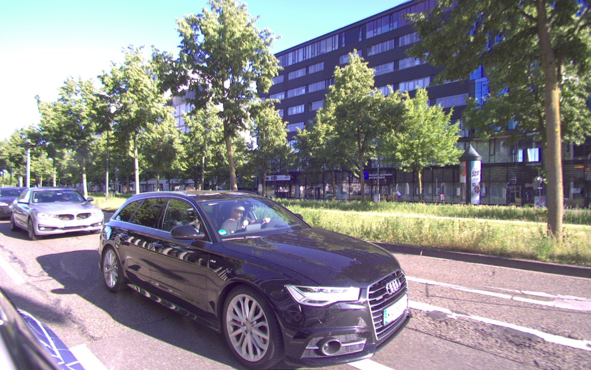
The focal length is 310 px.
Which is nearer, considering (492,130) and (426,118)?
(492,130)

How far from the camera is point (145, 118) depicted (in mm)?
17570

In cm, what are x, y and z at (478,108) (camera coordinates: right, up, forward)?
(967, 379, 1586)

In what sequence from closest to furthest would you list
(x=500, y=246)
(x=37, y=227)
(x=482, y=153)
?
(x=500, y=246), (x=37, y=227), (x=482, y=153)

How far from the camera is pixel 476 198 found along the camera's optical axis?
24.8 metres

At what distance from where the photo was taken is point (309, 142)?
1336 inches

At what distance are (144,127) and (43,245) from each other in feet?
37.3

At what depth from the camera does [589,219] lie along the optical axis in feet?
42.2

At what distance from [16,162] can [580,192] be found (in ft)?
232

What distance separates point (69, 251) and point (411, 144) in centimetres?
2766

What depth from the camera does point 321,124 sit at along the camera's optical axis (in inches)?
1423

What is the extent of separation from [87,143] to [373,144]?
22.5 m

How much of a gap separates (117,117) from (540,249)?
20888 millimetres

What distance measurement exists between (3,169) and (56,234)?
5918cm

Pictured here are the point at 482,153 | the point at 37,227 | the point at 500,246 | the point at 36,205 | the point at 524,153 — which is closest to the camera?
the point at 500,246

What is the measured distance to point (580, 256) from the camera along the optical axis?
5.55 meters

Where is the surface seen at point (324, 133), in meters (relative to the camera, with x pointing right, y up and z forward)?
(3.62, 5.38, 33.37)

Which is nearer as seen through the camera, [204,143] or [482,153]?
[204,143]

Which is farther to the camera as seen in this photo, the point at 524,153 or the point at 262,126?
the point at 524,153

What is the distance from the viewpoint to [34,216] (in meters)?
8.55

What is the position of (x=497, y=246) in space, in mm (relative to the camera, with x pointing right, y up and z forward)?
(4229, -1249, 6273)

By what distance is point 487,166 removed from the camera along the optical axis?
37748mm

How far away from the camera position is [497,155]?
3744 centimetres
